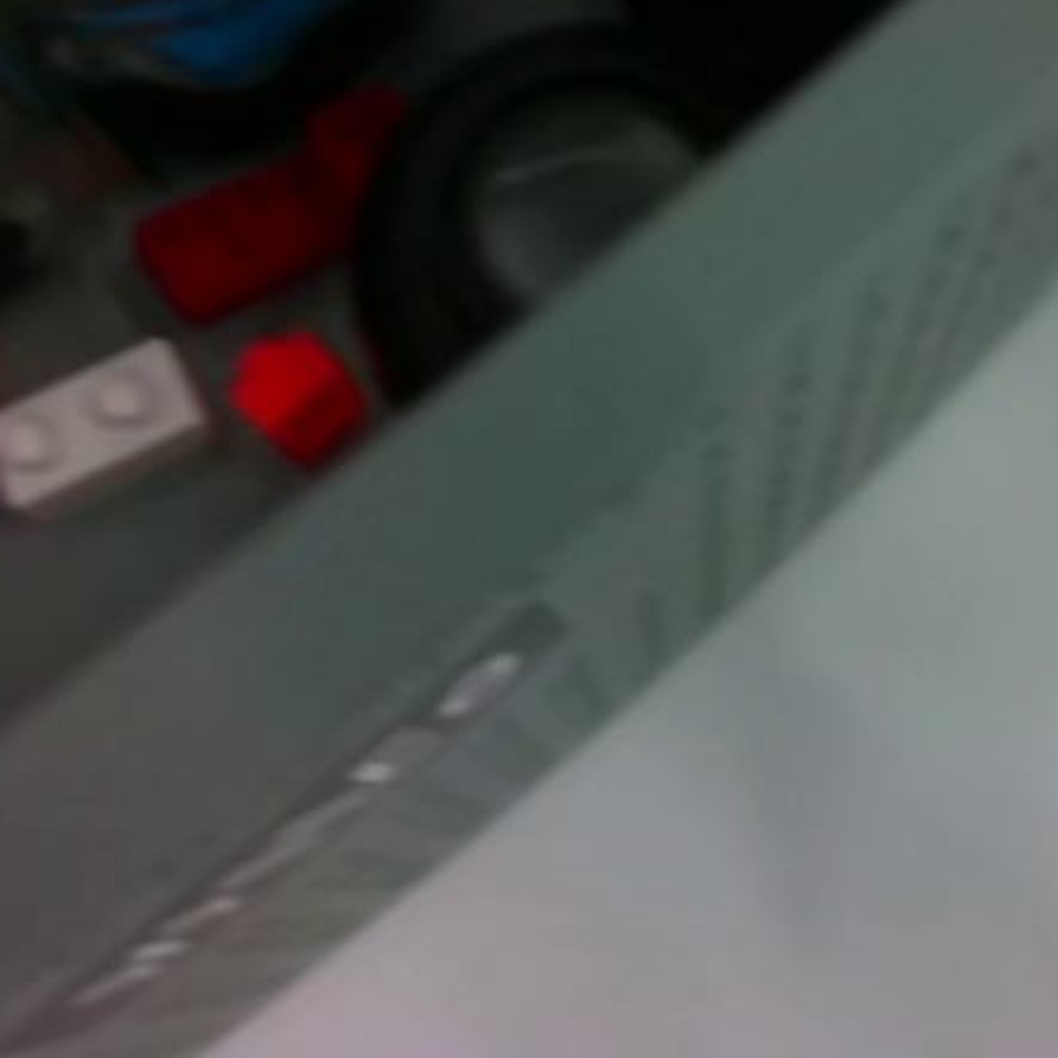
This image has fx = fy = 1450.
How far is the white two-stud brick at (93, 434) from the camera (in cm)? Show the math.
Real size ≈ 1.9 cm
Edges: (66, 377), (118, 487)
Size in the image = √((118 − 66)² + (487 − 377)²) = 122 px
Distance from the camera = focal length × real size ÷ size in the image = 1450 × 1.9 ÷ 122 = 22.6 cm
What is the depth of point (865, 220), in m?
0.085
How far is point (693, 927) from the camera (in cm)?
22.2
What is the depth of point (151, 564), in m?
0.233
